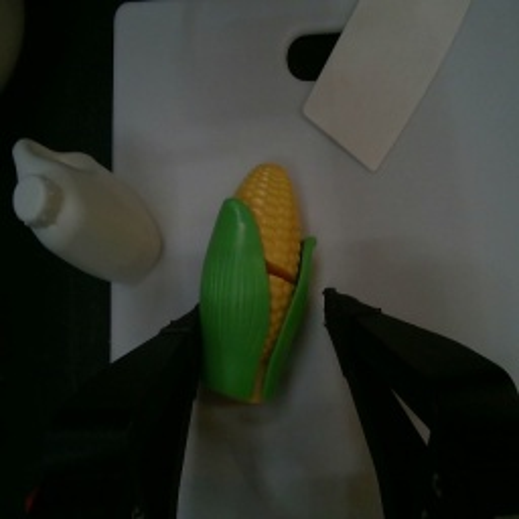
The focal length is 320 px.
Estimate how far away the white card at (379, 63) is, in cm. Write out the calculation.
Physical size ≈ 4.9 cm
Edge pixels: (339, 42), (424, 88)
Size in the image = √((424 - 339)² + (88 - 42)²) = 97 px
Distance from the camera = focal length · physical size / size in the image = 320 · 4.9 / 97 = 16.2 cm
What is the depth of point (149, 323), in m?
0.16
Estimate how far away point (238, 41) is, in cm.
16.9
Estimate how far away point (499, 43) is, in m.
0.17
